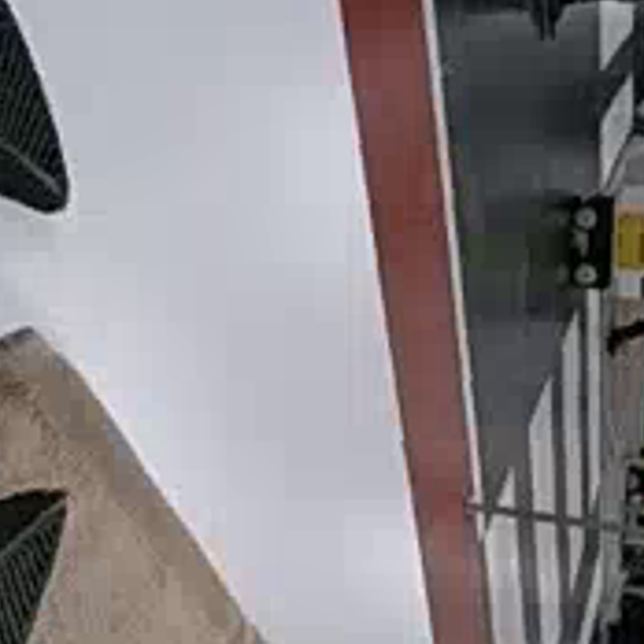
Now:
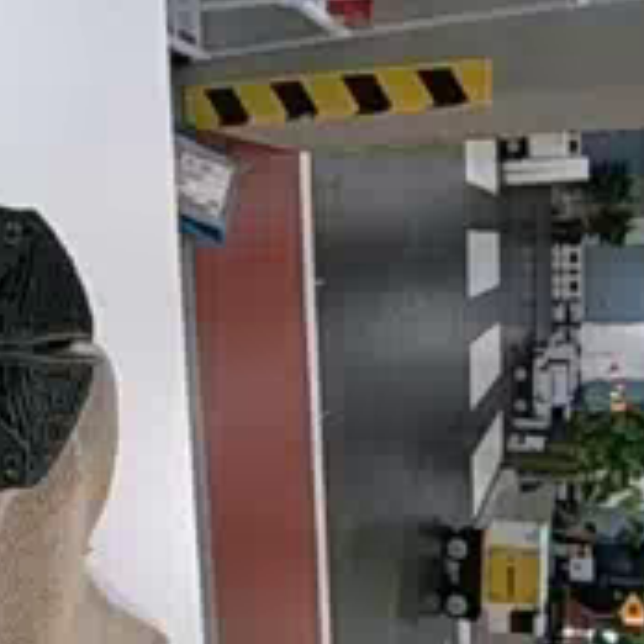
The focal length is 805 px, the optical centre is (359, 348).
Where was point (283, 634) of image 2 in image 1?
[416, 301]
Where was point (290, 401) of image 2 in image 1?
[406, 55]
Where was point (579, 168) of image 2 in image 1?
out of view
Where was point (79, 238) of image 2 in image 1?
out of view
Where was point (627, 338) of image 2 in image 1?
out of view
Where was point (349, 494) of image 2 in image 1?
[474, 160]
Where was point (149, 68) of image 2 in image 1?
out of view
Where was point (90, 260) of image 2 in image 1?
out of view
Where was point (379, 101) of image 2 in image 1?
out of view
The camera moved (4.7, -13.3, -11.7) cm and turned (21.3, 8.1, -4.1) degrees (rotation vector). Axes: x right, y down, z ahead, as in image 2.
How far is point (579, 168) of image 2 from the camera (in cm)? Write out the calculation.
Same point in image 1: out of view, so can't triangulate
Depth by eye ≈ 867.4 cm
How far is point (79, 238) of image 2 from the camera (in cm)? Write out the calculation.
Same point in image 1: out of view, so can't triangulate
Depth by eye ≈ 39.4 cm
